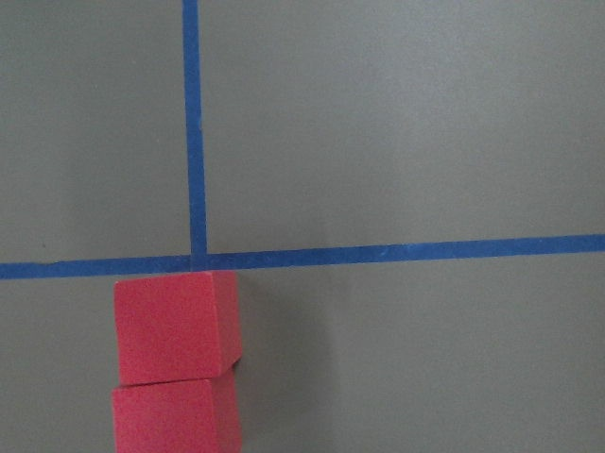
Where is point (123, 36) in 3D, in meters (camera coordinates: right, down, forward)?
(-0.115, -0.121, 0.279)

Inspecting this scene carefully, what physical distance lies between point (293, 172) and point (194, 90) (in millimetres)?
82

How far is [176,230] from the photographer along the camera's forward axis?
0.871 feet

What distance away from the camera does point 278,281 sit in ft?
0.848

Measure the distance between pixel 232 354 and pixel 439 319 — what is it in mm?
118

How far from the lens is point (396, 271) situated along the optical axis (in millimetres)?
254

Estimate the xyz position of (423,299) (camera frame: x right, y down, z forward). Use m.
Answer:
(0.069, 0.043, 0.252)

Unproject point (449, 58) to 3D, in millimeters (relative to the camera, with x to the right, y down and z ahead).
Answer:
(89, -100, 263)

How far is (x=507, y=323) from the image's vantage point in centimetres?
24.8

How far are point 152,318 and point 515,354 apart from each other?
198mm

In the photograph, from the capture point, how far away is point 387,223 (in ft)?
0.844

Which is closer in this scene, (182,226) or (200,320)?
(200,320)

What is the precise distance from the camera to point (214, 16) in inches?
10.87

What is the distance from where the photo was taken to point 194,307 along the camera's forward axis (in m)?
0.212

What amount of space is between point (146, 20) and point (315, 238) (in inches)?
6.98

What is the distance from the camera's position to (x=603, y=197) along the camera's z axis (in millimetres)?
250

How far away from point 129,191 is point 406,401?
0.679 ft

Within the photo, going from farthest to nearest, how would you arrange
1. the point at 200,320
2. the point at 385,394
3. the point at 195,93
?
the point at 195,93, the point at 385,394, the point at 200,320

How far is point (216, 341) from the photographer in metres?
0.210

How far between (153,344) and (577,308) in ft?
0.755

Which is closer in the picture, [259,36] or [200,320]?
[200,320]

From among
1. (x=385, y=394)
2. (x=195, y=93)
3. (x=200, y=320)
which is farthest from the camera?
(x=195, y=93)
